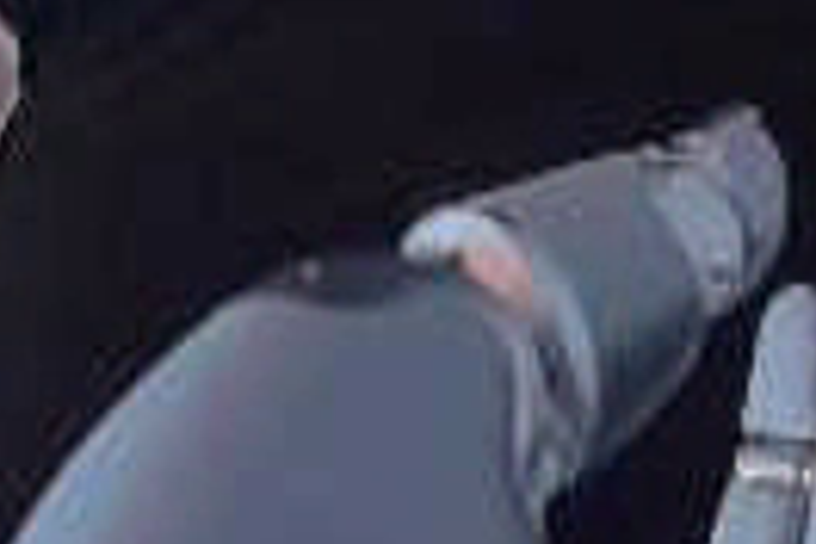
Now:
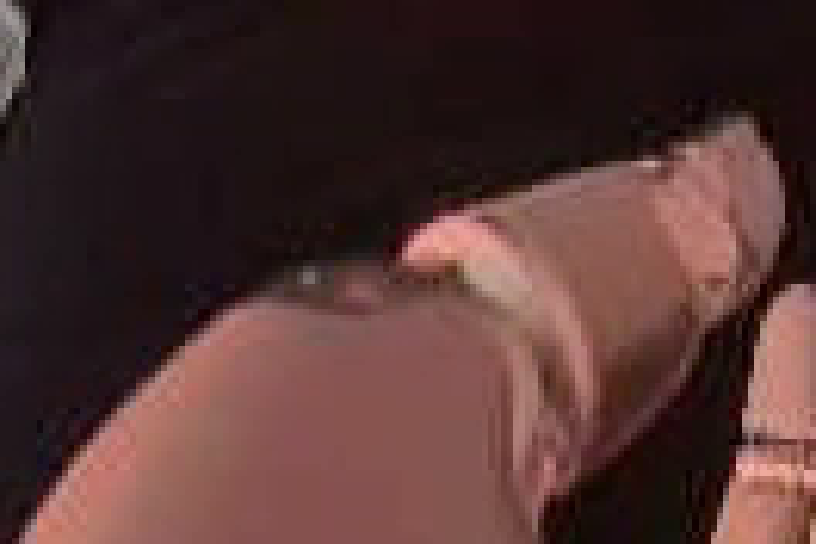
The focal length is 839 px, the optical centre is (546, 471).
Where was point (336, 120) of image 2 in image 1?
[331, 121]
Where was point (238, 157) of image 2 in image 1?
[234, 165]
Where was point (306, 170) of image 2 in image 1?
[302, 173]
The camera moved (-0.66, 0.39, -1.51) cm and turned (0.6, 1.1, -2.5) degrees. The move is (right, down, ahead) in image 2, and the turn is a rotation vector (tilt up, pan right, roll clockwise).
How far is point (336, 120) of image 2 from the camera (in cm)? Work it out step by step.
In image 1: (331, 121)
Lens distortion: too large to triangulate
Depth by eye ≈ 91.2 cm
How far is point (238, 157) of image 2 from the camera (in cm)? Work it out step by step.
In image 1: (234, 165)
Lens distortion: too large to triangulate
Depth by eye ≈ 96.7 cm
